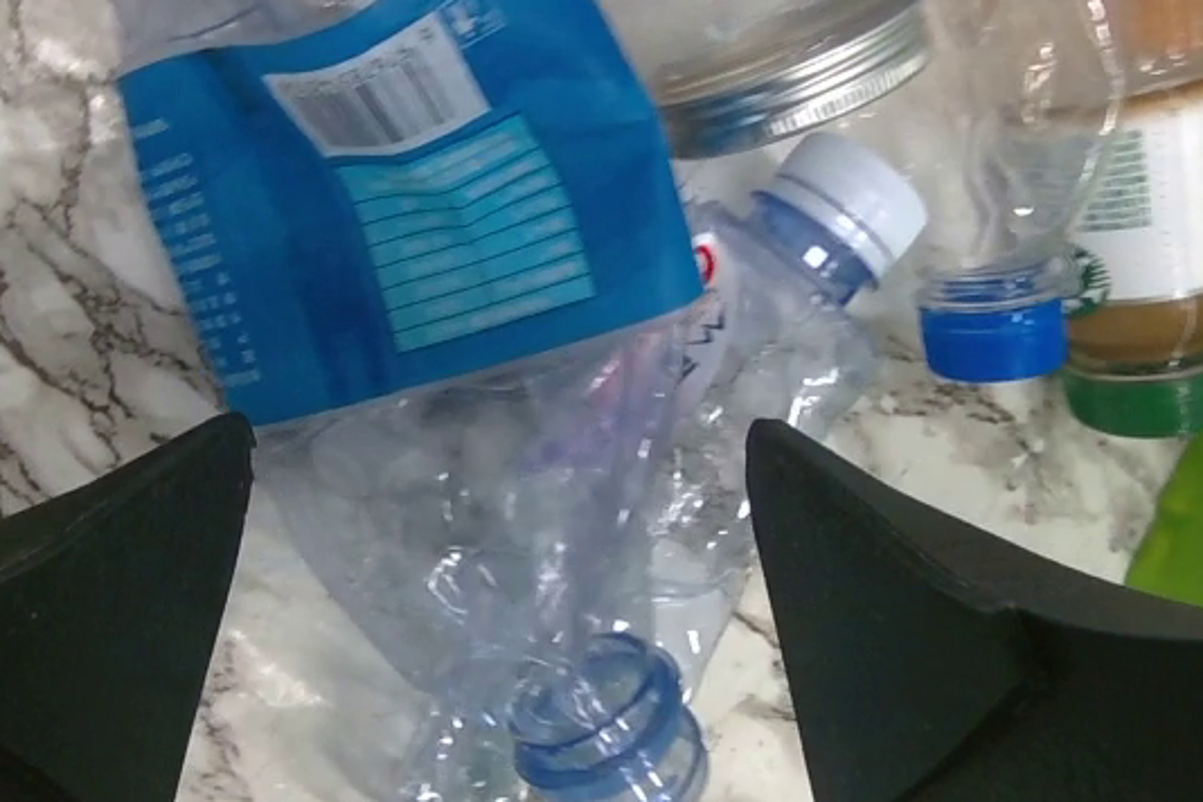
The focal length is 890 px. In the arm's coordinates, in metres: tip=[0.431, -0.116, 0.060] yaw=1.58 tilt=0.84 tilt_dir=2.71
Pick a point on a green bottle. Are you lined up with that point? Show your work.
Green bottle: pixel (1192, 557)
Going straight down, the gripper lands at: (418, 391)
Error right in the image ≈ 0.251 m
Error up in the image ≈ -0.074 m
Image right, in the arm's axes = (cos(yaw), sin(yaw)) = (cos(1.58), sin(1.58)) = (-0.009, 1.000)
Image up, in the arm's axes = (-sin(yaw), cos(yaw)) = (-1.000, -0.009)
Move = error right × image right + error up × image up = 0.251 × (-0.009, 1.000) + (-0.074) × (-1.000, -0.009) = (0.072, 0.252) m
Goal = tip + move = (0.431, -0.116) + (0.072, 0.252) = (0.503, 0.136) m
Length of the move = √(0.072² + 0.252²) = 0.262 m
Lined up (within 0.02 m)? 0.262 ≥ 0.02, so no
